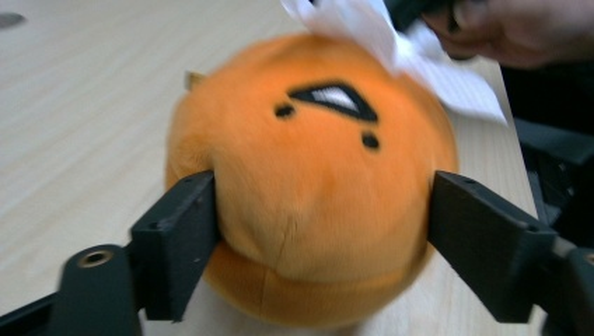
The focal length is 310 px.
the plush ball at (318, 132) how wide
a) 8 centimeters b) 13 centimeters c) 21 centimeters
a
